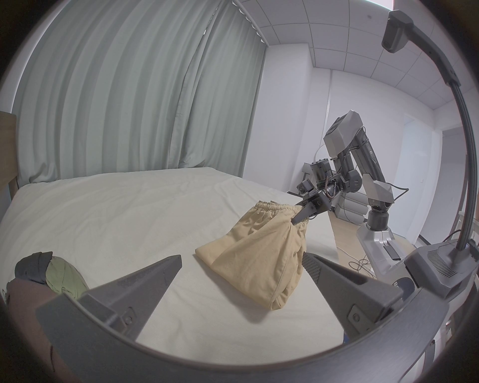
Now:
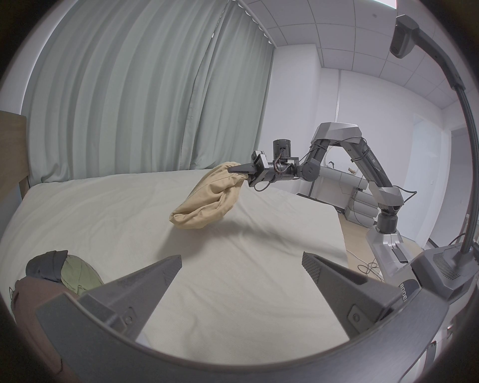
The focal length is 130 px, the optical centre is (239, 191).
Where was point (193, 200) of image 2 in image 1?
moved
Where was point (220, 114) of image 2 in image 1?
[209, 112]
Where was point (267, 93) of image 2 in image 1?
[258, 92]
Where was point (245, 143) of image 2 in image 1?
[235, 141]
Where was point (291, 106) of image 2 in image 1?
[282, 104]
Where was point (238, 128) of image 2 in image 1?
[228, 126]
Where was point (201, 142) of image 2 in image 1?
[190, 140]
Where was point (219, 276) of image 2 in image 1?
[205, 278]
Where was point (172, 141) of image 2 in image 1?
[161, 139]
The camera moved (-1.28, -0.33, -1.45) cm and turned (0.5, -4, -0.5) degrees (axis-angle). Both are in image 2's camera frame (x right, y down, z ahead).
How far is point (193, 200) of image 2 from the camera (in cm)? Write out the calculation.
Same point in image 1: it moved, so can't triangulate
Estimated depth: about 26.8 cm
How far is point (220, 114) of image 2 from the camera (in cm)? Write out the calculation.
Same point in image 1: (209, 112)
Lens distortion: too large to triangulate
Estimated depth: about 140.8 cm
